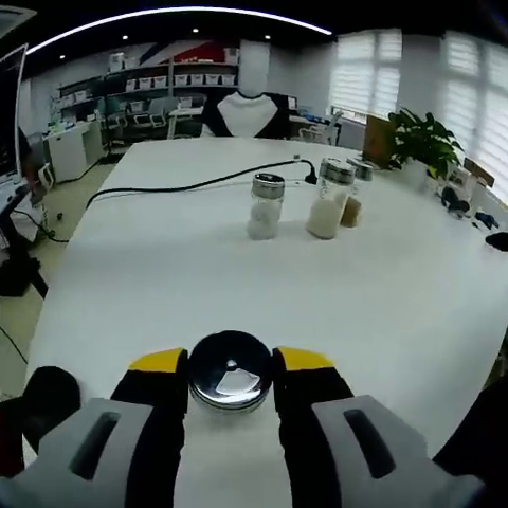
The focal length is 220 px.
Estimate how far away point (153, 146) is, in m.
0.793
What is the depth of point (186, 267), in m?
0.275
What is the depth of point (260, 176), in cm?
29.2
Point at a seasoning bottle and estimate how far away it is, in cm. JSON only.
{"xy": [266, 185], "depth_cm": 27.9}
